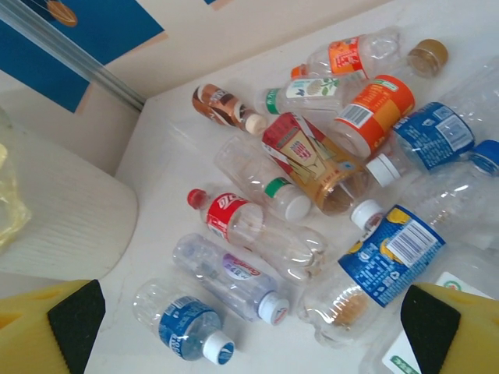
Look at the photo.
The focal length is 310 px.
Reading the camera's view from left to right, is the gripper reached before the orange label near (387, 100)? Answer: yes
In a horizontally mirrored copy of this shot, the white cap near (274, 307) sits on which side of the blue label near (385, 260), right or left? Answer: right
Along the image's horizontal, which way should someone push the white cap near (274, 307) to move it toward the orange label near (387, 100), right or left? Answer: right
